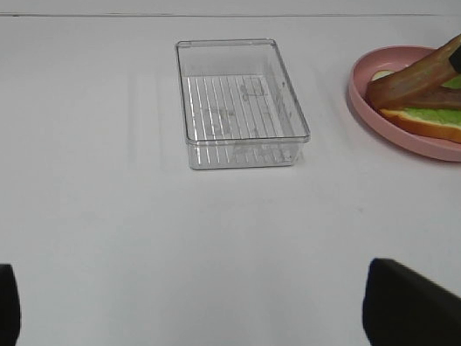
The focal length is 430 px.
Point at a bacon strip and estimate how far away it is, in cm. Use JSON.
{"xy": [389, 92], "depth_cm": 52.1}
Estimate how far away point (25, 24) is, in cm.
66.2
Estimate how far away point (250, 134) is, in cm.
52.3
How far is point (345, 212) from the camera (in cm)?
44.8
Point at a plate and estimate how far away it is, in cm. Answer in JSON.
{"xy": [394, 58], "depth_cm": 60.3}
